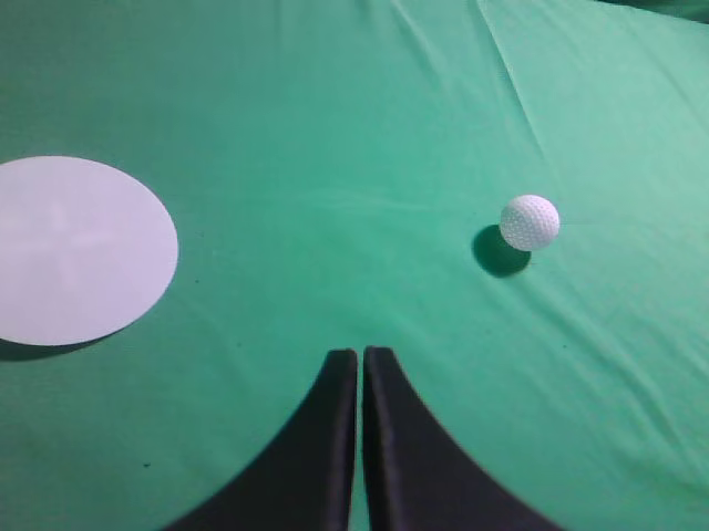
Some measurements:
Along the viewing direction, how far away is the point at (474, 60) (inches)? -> 20.7 inches.
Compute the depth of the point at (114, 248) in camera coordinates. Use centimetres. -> 30.7 centimetres.
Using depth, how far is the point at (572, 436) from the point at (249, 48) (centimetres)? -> 37.0 centimetres.
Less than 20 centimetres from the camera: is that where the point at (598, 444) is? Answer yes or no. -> No.
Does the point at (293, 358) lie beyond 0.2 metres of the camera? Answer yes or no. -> Yes.
